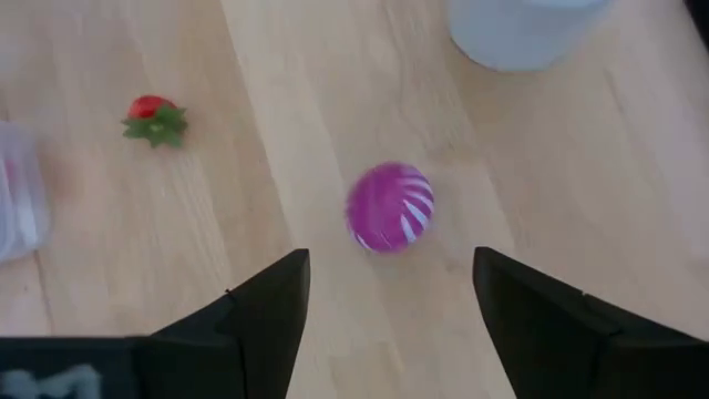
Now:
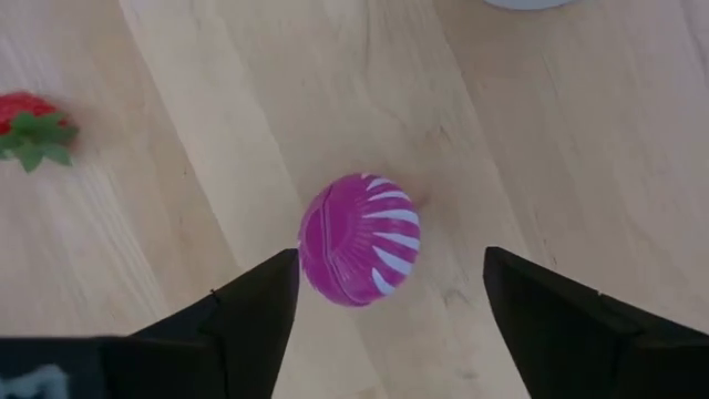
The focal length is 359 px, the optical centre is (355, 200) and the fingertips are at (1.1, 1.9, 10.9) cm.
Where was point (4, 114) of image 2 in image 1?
[152, 104]
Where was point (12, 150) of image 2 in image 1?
[147, 130]
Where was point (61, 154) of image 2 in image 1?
[175, 139]
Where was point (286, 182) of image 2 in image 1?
[336, 173]
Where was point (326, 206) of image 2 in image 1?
[372, 178]
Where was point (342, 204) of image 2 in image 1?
[384, 177]
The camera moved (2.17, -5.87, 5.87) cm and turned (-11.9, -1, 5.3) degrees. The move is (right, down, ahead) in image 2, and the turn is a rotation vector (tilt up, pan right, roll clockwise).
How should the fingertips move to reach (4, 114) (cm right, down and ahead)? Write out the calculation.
Same point in image 1: (152, 104)
Lens distortion: small
Without the rotation = (152, 104) rotated by (11.9, 1, -5.3) degrees = (133, 41)
Parallax in x = 133 - 4 = 129 px
Pixels from centre = 133 - 355 = -222 px
Depth = (focal length * move right - pixels from centre * move ahead) / parallax = (359 * 2.17 - (-222) * 5.87) / 129 = (779.03 - (-1303.14)) / 129 = 2082.17 / 129 = 16.1 cm
Right of the camera ≈ -15.9 cm
Down from the camera ≈ -3.9 cm
From the fingertips = (right, down, depth) - fingertips = (-15.9, -3.9, 16.1) - (1.1, 1.9, 10.9) = (-17.0, -5.8, 5.2) cm
Is that point where the fingertips would close? no
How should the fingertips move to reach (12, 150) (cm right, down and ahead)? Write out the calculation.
Same point in image 1: (147, 130)
Lens distortion: small
Without the rotation = (147, 130) rotated by (11.9, 1, -5.3) degrees = (134, 70)
Parallax in x = 134 - 12 = 122 px
Pixels from centre = 134 - 355 = -221 px
Depth = (focal length * move right - pixels from centre * move ahead) / parallax = (359 * 2.17 - (-221) * 5.87) / 122 = (779.03 - (-1297.27)) / 122 = 2076.3 / 122 = 17.0 cm
Right of the camera ≈ -16.4 cm
Down from the camera ≈ -2.4 cm
From the fingertips = (right, down, depth) - fingertips = (-16.4, -2.4, 17.0) - (1.1, 1.9, 10.9) = (-17.5, -4.3, 6.1) cm
Is that point where the fingertips would close? no
